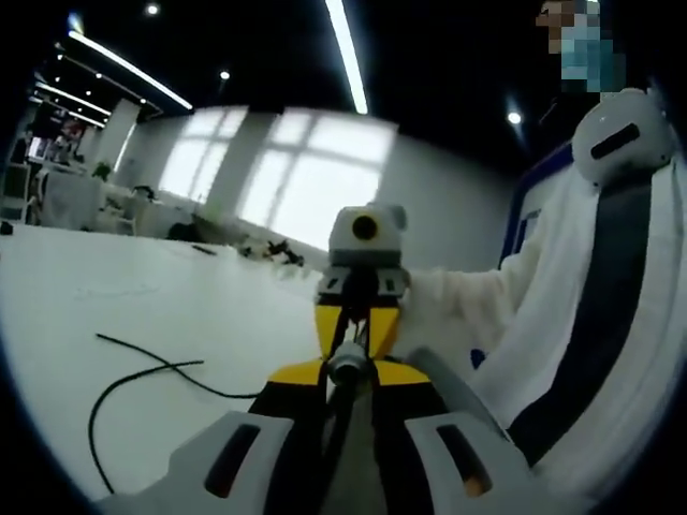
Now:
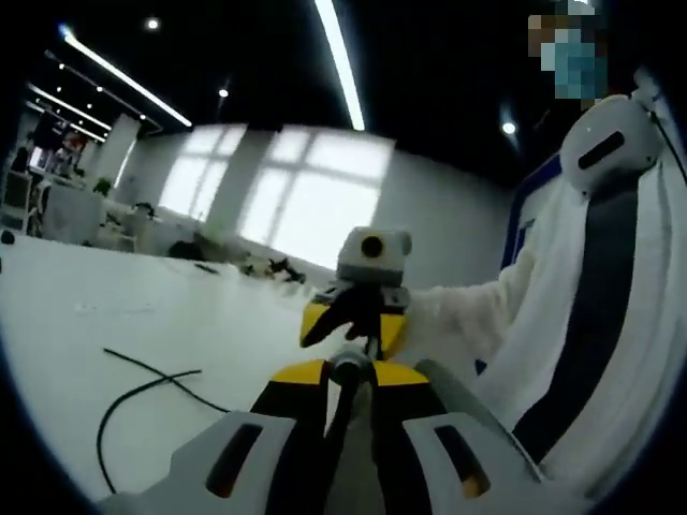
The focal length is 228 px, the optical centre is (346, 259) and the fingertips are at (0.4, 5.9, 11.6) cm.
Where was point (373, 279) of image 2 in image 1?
[367, 262]
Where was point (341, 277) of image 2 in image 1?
[334, 263]
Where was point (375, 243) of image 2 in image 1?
[367, 223]
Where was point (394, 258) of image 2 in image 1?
[389, 238]
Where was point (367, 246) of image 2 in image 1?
[359, 227]
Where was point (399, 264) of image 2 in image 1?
[399, 244]
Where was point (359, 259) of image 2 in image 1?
[351, 241]
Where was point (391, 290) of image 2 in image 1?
[387, 273]
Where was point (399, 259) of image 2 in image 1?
[399, 238]
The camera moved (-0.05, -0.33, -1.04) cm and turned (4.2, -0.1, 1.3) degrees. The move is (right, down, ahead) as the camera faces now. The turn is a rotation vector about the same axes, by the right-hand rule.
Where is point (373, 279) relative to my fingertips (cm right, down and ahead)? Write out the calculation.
In image 1: (367, 262)
Lens distortion: small
With the camera's turn undone = (367, 262) rotated by (-4.2, 0.1, -1.3) degrees = (368, 278)
Disparity in x = 368 - 373 = -5 px, too small to triangulate
Estimated depth ≈ 25.4 cm
Right of the camera = (x - centre x) * depth / focal length = (373 - 346) * 25.4 / 228 = 3.0 cm
Down from the camera = (y - centre y) * depth / focal length = (279 - 259) * 25.4 / 228 = 2.2 cm
From the fingertips = (right, down, depth) - fingertips = (3.0, 2.2, 25.4) - (0.4, 5.9, 11.6) = (2.6, -3.7, 13.8) cm
Would the fingertips close on that exact spot? no
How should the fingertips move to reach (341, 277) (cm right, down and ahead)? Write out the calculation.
In image 1: (334, 263)
Lens distortion: small
With the camera's turn undone = (334, 263) rotated by (-4.2, 0.1, -1.3) degrees = (335, 280)
Disparity in x = 335 - 341 = -6 px, too small to triangulate
Estimated depth ≈ 25.9 cm
Right of the camera = (x - centre x) * depth / focal length = (341 - 346) * 25.9 / 228 = -0.6 cm
Down from the camera = (y - centre y) * depth / focal length = (277 - 259) * 25.9 / 228 = 2.0 cm
From the fingertips = (right, down, depth) - fingertips = (-0.6, 2.0, 25.9) - (0.4, 5.9, 11.6) = (-1.0, -3.9, 14.3) cm
Would the fingertips close on that exact spot? no
